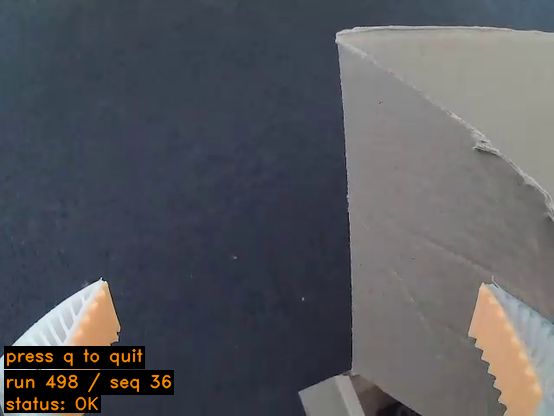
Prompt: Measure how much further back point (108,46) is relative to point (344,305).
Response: 59mm

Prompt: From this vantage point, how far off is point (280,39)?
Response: 379mm

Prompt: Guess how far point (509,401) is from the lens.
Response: 94mm

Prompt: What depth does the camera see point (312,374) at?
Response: 263mm

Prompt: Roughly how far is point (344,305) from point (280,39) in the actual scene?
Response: 227mm

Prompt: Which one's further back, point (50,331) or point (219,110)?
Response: Point (219,110)

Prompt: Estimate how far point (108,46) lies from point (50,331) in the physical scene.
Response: 315mm

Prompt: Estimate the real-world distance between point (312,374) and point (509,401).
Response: 181mm

